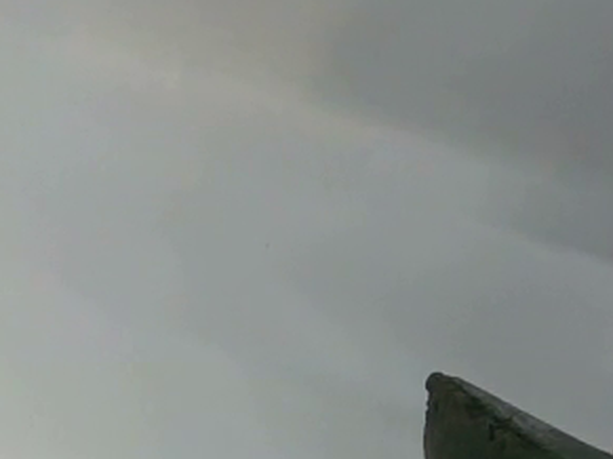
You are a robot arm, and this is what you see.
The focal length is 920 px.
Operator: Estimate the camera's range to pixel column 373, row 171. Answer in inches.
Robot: 7.8 inches
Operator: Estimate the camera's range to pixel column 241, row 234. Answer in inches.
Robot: 8.6 inches
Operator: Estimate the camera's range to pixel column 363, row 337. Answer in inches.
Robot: 8.5 inches
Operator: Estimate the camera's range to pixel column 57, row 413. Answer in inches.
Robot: 10.8 inches
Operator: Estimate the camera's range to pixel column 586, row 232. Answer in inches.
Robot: 7.3 inches
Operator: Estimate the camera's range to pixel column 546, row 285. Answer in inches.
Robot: 7.6 inches
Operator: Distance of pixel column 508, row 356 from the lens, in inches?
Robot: 8.0 inches
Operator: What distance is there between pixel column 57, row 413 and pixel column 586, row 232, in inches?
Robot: 6.6 inches
